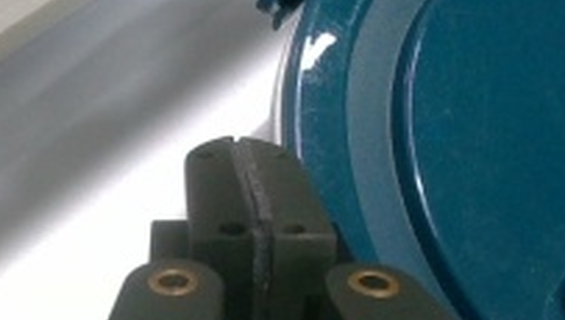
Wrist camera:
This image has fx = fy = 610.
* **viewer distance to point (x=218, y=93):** 0.18 m
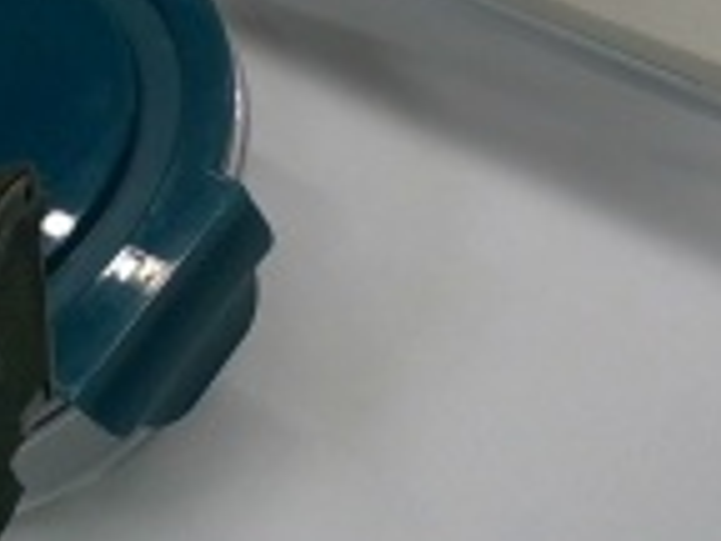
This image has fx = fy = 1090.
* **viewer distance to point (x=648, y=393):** 0.24 m
